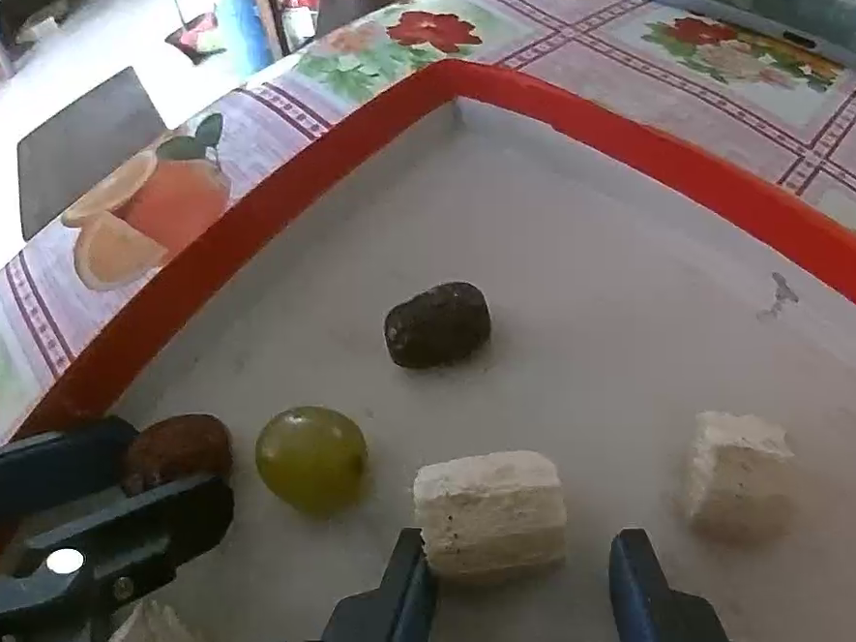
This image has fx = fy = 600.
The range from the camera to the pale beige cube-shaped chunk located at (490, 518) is 11.2 centimetres.
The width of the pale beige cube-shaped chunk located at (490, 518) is 2.8 centimetres.
